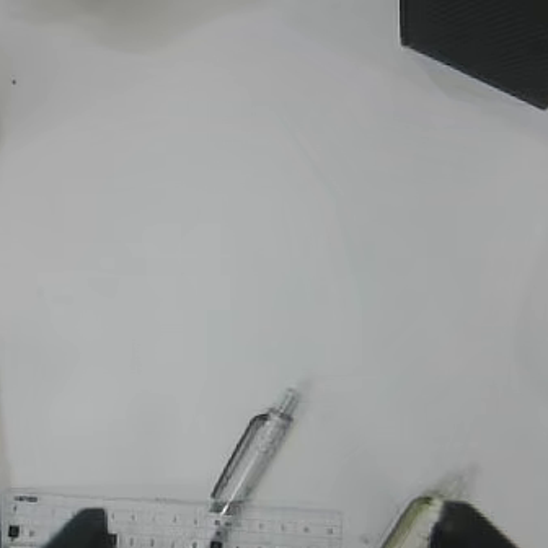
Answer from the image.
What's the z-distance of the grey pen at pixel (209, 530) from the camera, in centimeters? 34.7cm
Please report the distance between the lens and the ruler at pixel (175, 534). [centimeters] 35.1cm
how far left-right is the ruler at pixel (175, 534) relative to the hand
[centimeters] 3.7cm left
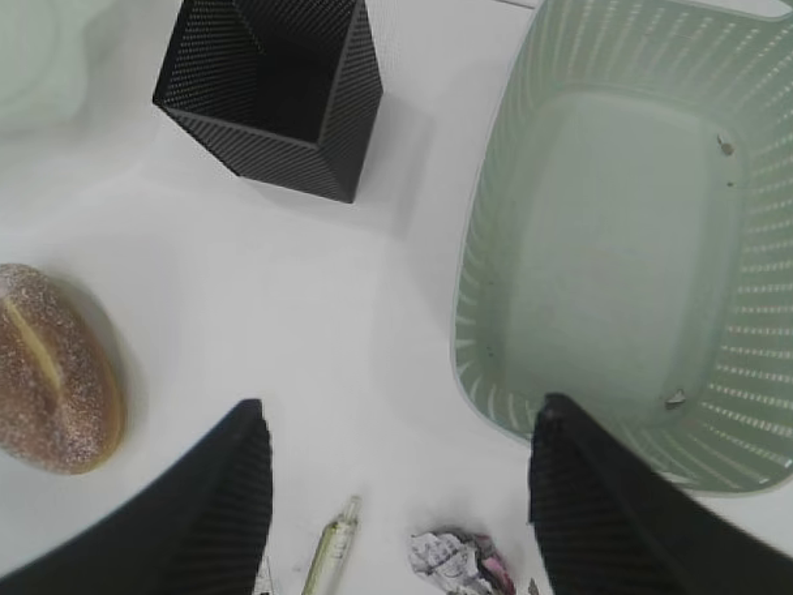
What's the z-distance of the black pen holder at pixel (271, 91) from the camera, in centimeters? 37.0cm
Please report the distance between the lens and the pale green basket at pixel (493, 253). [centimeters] 35.0cm
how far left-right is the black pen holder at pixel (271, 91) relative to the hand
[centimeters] 6.6cm left
